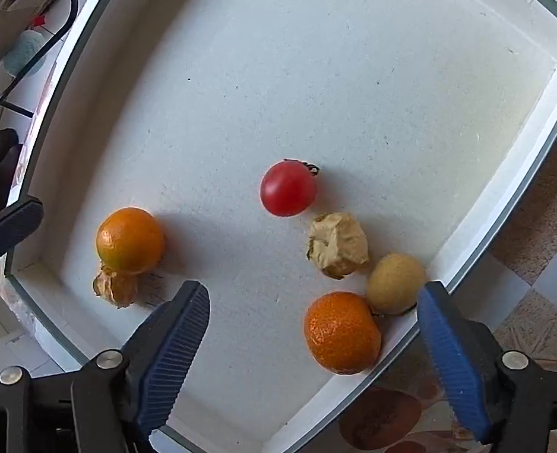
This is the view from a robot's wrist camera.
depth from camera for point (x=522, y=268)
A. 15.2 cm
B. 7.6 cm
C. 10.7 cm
A
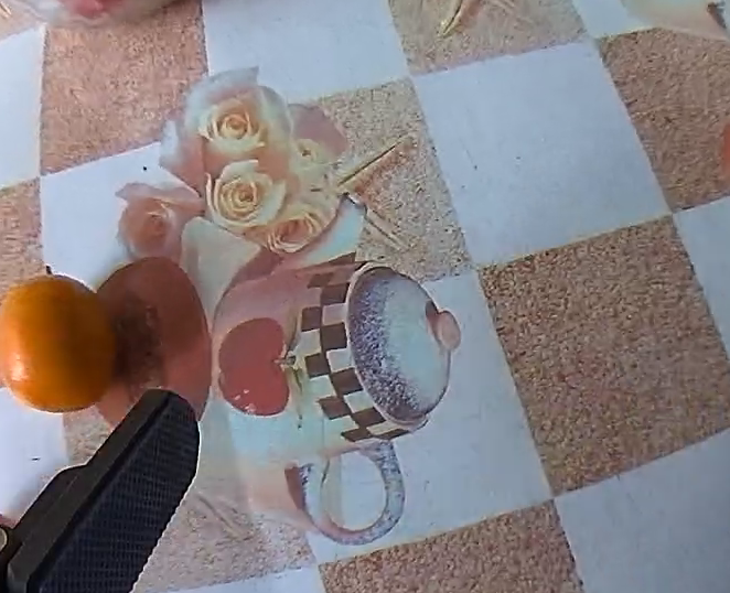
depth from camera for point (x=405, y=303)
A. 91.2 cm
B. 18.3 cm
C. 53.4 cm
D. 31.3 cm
B
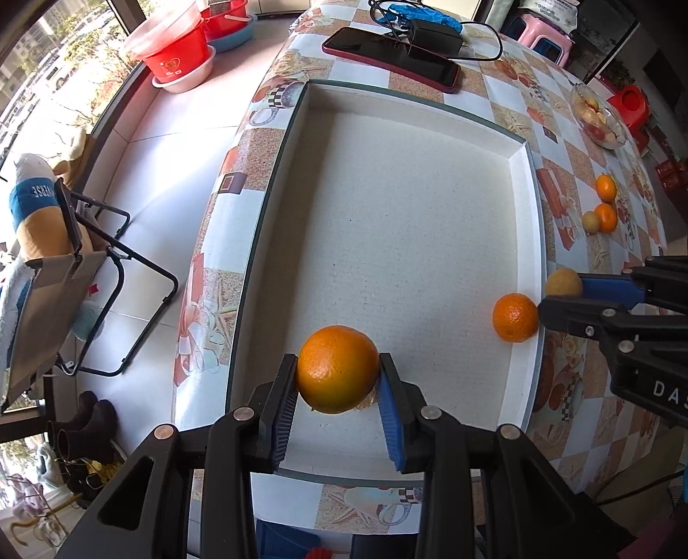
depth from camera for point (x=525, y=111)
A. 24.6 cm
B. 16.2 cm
A
